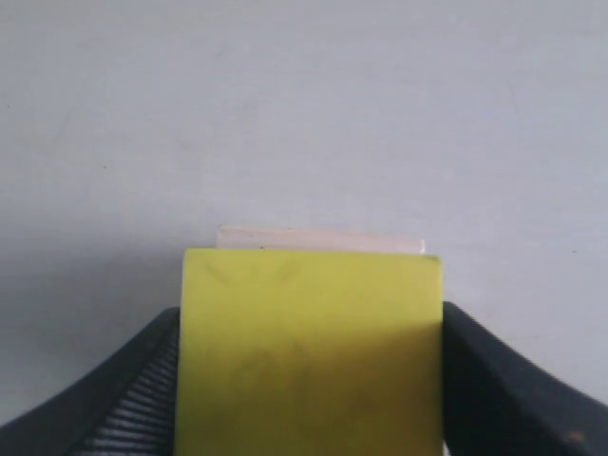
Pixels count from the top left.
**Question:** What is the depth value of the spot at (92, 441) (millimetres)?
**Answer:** 65 mm

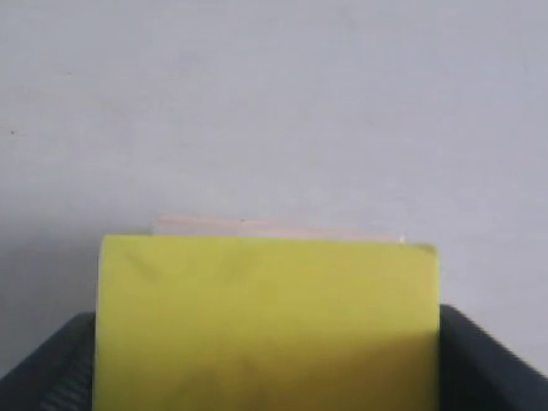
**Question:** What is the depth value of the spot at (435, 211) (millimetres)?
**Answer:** 273 mm

